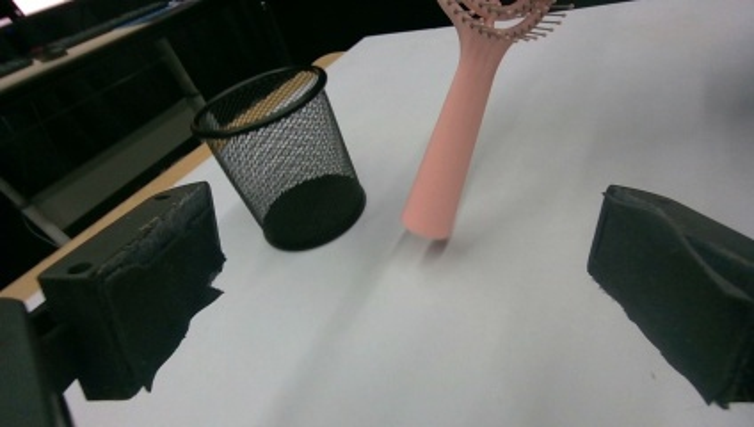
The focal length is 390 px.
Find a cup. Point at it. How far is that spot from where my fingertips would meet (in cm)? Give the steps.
Where the fingertips would meet: pixel (411, 220), depth ≈ 11.2 cm
Cup: pixel (265, 125), depth ≈ 21.6 cm
Ahead = object depth - fingertip depth = 21.6 - 11.2 = 10.4 cm
Right of the fingertips ≈ -7.2 cm
Down from the fingertips ≈ -5.1 cm
Total distance = √(ahead² + right² + down²) = √(10.4² + (-7.2)² + (-5.1)²) = 13.6 cm
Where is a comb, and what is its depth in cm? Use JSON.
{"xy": [433, 196], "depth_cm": 21.4}
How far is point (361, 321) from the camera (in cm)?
21.4
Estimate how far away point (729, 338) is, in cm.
5.8
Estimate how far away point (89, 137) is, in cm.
145.9
